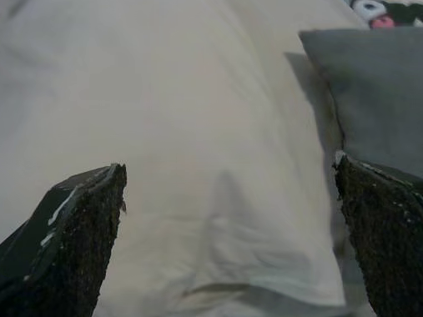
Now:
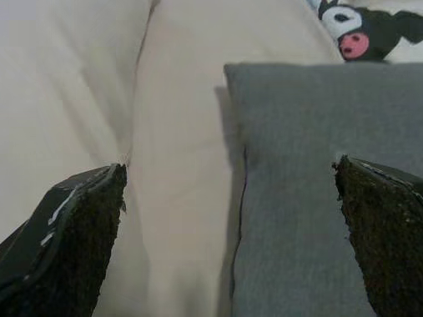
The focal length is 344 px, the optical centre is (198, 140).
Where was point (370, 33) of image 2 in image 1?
[394, 18]
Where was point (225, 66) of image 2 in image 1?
[299, 32]
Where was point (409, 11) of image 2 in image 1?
[418, 3]
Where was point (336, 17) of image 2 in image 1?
[366, 6]
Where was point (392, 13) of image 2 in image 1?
[406, 5]
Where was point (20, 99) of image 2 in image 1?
[214, 26]
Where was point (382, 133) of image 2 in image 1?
out of view
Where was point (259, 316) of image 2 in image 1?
hidden
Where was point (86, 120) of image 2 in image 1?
[251, 46]
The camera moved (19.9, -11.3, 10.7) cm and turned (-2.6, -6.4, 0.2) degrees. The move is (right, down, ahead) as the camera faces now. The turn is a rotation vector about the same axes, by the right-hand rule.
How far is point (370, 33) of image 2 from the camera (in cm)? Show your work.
In image 1: (394, 18)
Lens distortion: small
Corrected for the turn = (394, 18) rotated by (2.6, 6.4, -0.2) degrees = (452, -11)
Disparity in x = 452 - 370 = 82 px
Pixels from centre = 452 - 198 = 254 px
Depth = (focal length * move right - pixels from centre * move ahead) / disparity = (344 * 19.9 - 254 * 10.7) / 82 = (6845.6 - 2717.8) / 82 = 4127.8 / 82 = 50.3 cm
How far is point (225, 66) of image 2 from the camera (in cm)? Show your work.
In image 1: (299, 32)
Lens distortion: small
Corrected for the turn = (299, 32) rotated by (2.6, 6.4, -0.2) degrees = (344, 9)
Disparity in x = 344 - 225 = 119 px
Pixels from centre = 344 - 198 = 146 px
Depth = (focal length * move right - pixels from centre * move ahead) / disparity = (344 * 19.9 - 146 * 10.7) / 119 = (6845.6 - 1562.2) / 119 = 5283.4 / 119 = 44.4 cm
